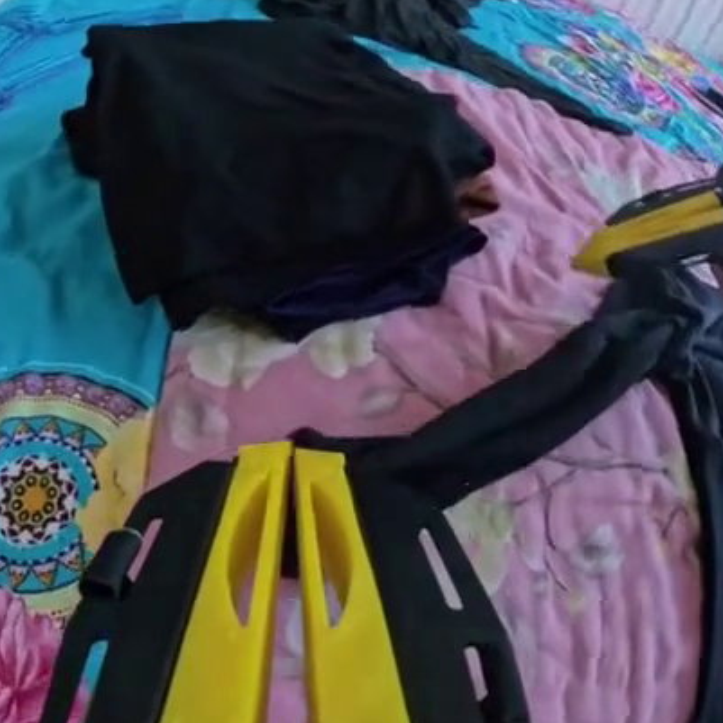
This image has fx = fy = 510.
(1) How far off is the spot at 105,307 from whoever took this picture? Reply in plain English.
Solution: Roughly 41.7 cm from the viewpoint.
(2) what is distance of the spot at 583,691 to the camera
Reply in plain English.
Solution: That's 31.4 cm.
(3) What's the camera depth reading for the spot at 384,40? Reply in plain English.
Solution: 86.9 cm, roughly.
